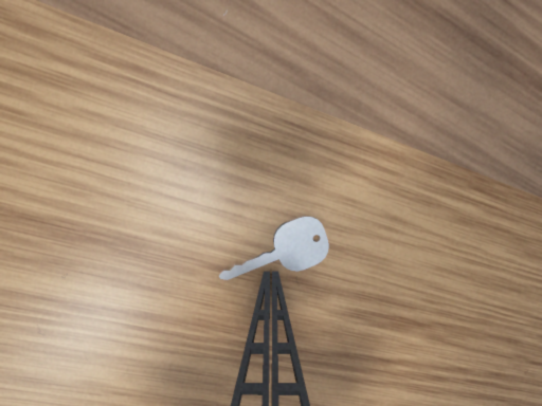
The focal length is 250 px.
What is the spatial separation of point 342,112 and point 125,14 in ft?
0.344

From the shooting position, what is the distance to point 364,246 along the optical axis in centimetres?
13.8

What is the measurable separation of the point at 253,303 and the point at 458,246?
0.412 ft

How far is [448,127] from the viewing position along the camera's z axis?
0.437ft

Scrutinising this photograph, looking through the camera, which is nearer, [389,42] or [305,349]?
[389,42]

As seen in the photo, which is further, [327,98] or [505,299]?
[505,299]

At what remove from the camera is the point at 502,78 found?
0.133 m

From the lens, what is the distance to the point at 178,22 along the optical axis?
0.107 metres

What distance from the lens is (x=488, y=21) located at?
127 millimetres

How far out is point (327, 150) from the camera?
0.125 metres

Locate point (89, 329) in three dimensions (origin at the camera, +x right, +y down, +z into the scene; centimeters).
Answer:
(-9.1, 6.3, 12.3)

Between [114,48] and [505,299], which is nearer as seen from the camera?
[114,48]

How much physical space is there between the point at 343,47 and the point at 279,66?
0.107 ft

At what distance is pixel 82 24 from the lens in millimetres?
102

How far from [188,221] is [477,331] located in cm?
19.3

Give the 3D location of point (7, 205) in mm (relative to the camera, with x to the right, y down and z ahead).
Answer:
(-116, 1, 109)

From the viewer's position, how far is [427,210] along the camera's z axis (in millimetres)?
140

